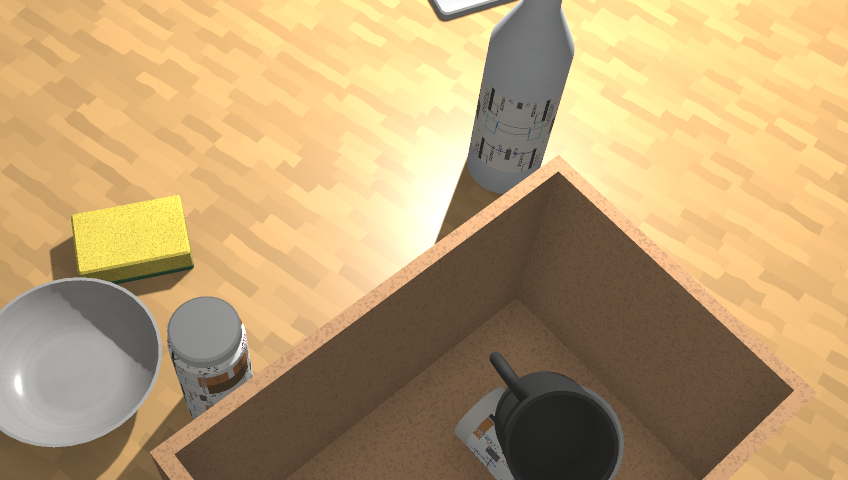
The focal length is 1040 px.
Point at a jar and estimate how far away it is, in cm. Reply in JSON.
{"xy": [208, 351], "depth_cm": 79.4}
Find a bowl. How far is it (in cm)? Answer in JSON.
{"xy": [74, 361], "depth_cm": 93.6}
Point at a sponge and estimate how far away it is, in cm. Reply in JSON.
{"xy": [132, 241], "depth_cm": 96.8}
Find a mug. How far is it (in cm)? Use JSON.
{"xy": [552, 428], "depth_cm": 84.1}
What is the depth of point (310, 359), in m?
0.73
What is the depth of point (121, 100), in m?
1.09
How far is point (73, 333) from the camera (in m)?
0.95
